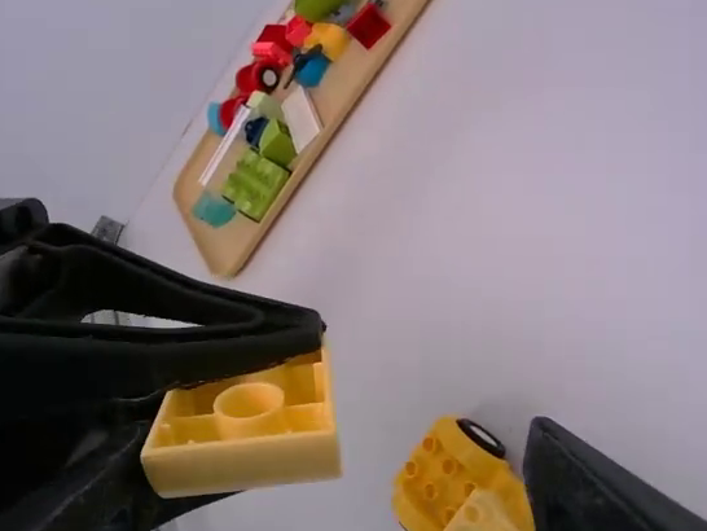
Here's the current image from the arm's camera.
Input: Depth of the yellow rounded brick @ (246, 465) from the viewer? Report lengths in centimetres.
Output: 8.4 cm from the camera.
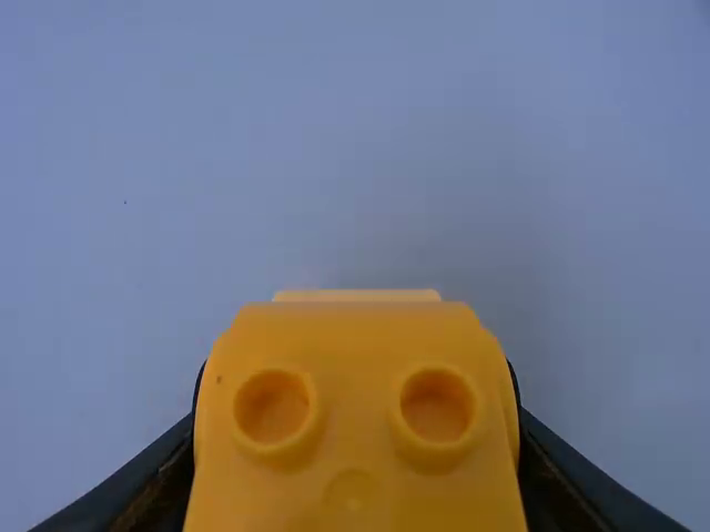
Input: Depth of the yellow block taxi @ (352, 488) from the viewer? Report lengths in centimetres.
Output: 6.0 cm from the camera.
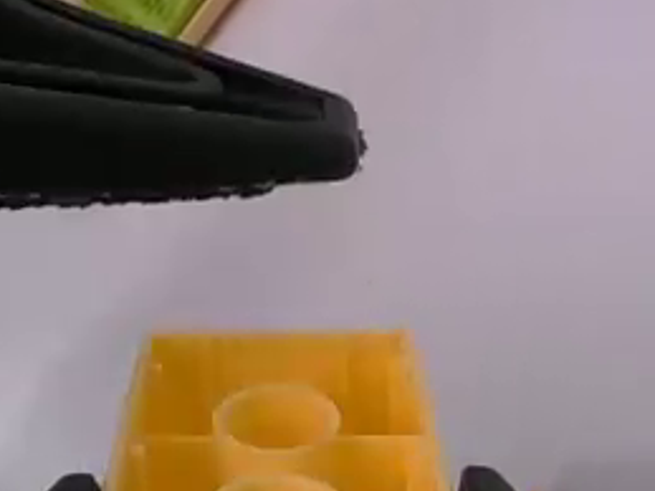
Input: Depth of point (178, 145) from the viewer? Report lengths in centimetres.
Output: 7.7 cm from the camera.
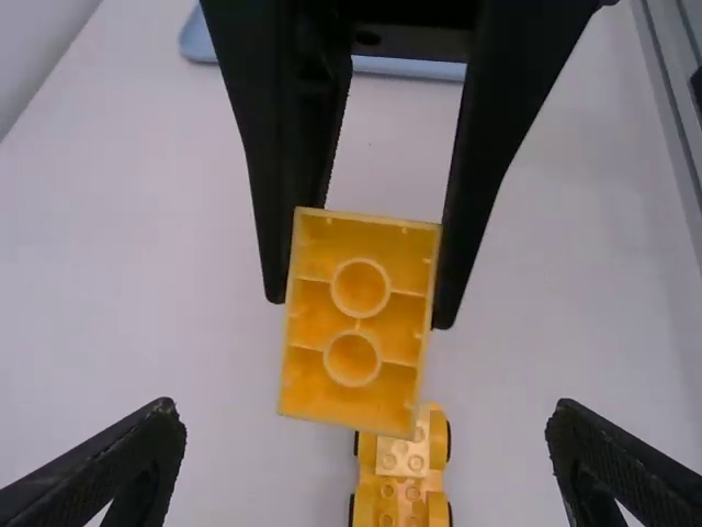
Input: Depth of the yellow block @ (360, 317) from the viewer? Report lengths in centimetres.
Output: 9.3 cm from the camera.
